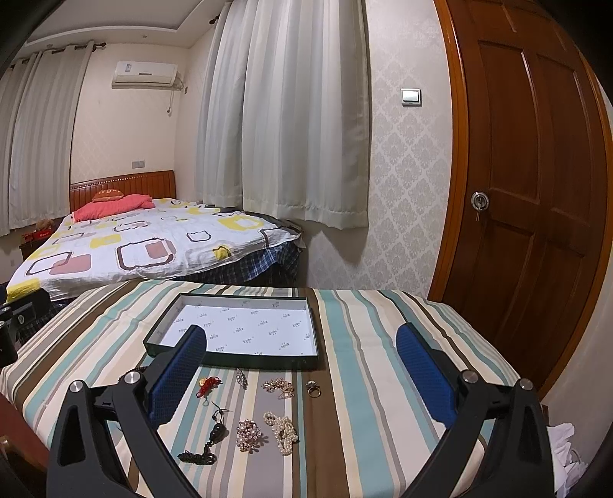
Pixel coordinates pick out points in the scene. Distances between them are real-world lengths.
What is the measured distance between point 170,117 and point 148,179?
2.807 feet

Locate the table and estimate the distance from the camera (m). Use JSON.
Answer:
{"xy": [383, 344], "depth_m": 0.458}

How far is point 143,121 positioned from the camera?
1.991m

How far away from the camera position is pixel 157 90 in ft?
6.340

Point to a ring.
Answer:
[314, 388]

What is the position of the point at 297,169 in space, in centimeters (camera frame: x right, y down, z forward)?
(-0.7, -46.3, 110.1)

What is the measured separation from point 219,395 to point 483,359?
547mm

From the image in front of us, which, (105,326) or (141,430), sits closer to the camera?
(141,430)

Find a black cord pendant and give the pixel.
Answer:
(213, 439)

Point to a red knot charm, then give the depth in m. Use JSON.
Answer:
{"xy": [208, 384], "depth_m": 0.324}

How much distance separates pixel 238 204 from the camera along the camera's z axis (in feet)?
5.105

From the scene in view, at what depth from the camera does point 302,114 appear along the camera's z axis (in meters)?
1.002

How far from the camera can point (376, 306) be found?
59.9 cm

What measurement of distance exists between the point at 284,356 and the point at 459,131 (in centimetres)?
92.6

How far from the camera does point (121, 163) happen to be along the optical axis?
1982 millimetres

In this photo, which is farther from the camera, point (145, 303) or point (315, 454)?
point (145, 303)

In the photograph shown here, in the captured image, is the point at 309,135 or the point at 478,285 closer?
the point at 478,285

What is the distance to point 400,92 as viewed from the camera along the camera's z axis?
72.2 cm

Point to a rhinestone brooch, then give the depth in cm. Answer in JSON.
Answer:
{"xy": [248, 434], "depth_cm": 25.3}

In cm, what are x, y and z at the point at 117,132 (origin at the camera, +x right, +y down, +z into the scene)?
(-210.7, -151.1, 179.2)

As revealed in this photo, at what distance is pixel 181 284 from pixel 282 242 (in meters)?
0.600

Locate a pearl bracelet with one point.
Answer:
(283, 430)

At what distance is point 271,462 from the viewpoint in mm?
215
